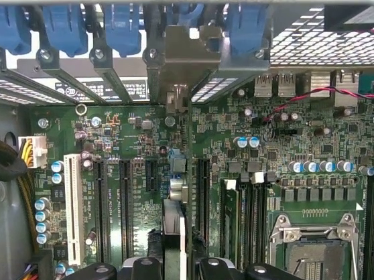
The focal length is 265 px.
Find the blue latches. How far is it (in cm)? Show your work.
Location: (123, 25)
Endpoints: (105, 31), (138, 29)
Size in pixels = √((138 - 105)² + (31 - 29)²) = 33 px
Physical size ≈ 1.1 cm
Depth = focal length × physical size / size in pixels = 265 × 1.1 / 33 = 8.8 cm
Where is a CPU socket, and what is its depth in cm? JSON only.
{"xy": [313, 254], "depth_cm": 22.0}
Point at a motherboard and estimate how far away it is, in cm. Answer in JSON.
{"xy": [133, 136], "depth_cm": 21.0}
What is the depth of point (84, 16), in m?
0.09
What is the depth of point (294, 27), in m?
0.11
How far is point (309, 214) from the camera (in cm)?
21.8
